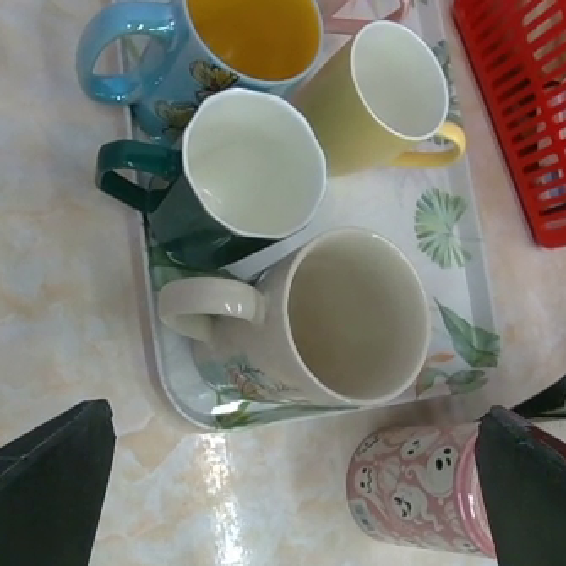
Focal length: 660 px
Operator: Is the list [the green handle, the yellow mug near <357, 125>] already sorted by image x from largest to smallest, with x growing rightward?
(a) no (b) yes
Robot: a
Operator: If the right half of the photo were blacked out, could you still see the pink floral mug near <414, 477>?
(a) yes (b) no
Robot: b
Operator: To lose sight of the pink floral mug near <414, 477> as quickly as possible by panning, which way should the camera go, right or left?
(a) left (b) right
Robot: a
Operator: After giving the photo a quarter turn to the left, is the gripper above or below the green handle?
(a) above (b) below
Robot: a
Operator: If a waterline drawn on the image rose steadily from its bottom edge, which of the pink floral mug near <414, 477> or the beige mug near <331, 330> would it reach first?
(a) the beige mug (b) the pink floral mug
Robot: b
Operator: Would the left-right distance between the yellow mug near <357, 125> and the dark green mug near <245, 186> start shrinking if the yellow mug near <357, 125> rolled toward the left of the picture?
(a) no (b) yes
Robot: b
